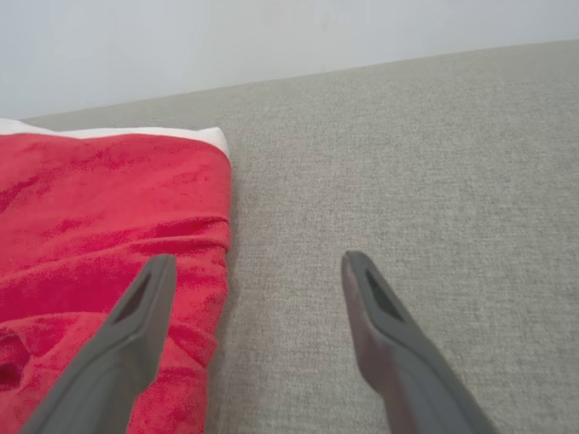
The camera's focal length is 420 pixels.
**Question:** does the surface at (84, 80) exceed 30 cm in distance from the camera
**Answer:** Yes

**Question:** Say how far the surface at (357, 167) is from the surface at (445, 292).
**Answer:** 9.4 cm

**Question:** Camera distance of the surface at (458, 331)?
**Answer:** 14.6 cm

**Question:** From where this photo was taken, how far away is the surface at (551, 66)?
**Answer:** 29.1 cm

